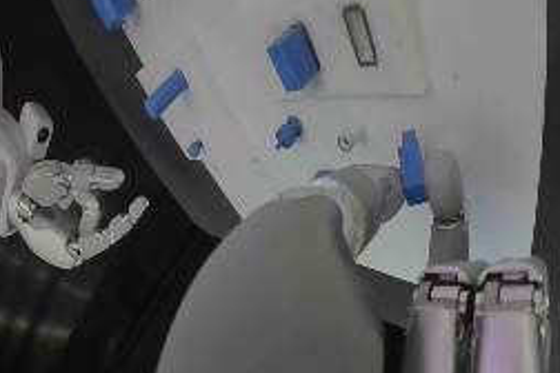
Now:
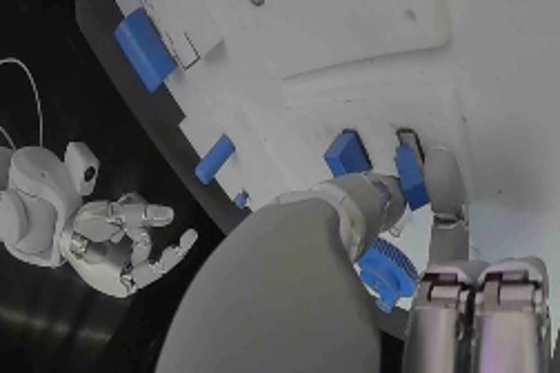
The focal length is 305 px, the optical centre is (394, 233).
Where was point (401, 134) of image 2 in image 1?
[347, 14]
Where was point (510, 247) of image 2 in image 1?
[473, 155]
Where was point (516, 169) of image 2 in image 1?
[474, 44]
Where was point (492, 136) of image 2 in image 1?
[445, 5]
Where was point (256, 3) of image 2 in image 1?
out of view
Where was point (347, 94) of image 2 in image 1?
out of view
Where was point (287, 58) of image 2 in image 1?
out of view
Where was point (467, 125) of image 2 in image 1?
out of view
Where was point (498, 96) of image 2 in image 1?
out of view
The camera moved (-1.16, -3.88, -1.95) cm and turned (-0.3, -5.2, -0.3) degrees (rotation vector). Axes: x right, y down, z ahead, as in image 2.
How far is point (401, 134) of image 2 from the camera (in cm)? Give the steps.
Same point in image 1: (347, 14)
Lens distortion: too large to triangulate
Depth ≈ 13.8 cm
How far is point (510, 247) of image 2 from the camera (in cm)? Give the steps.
Same point in image 1: (473, 155)
Lens distortion: too large to triangulate
Depth ≈ 16.6 cm
